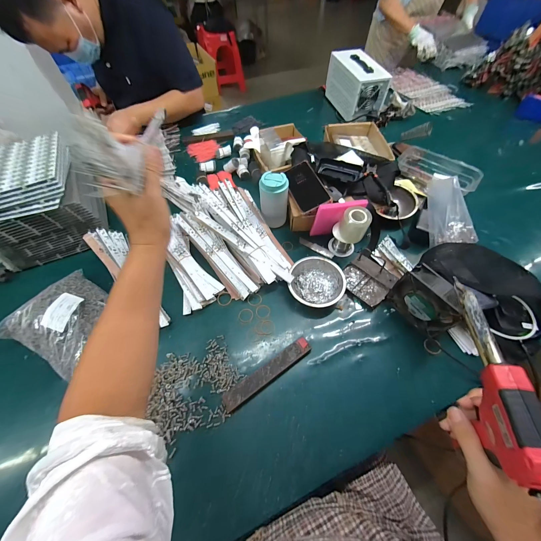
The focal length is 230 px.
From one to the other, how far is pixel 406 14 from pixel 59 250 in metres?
1.814

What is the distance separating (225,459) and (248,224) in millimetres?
470

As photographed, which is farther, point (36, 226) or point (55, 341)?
point (36, 226)

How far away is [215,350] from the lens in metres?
0.487

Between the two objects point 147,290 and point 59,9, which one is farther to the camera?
point 59,9

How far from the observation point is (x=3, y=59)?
1.208 m

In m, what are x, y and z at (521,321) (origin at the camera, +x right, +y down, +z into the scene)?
(0.498, 0.100, 0.464)

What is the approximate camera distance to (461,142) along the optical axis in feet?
3.172

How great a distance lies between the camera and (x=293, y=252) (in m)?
0.616

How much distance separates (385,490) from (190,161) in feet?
3.365

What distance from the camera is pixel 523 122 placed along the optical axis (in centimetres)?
99.6

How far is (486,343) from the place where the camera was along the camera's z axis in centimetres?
24.5

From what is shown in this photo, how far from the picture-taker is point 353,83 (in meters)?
0.854

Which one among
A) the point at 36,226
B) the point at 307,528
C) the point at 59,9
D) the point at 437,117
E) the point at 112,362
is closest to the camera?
the point at 112,362

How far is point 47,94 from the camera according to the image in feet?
4.485

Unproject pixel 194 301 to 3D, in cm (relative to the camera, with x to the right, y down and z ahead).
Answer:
(-17.1, 6.8, 52.5)

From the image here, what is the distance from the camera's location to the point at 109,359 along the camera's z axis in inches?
10.41

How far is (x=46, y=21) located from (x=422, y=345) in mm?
1201

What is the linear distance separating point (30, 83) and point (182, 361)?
6.145 ft

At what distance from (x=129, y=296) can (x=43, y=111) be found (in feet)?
6.178

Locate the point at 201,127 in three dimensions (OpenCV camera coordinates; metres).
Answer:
(-0.265, -0.549, 0.901)

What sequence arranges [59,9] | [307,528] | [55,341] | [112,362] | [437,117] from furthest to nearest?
[437,117]
[59,9]
[55,341]
[307,528]
[112,362]

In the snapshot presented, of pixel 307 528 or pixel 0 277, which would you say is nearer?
pixel 307 528
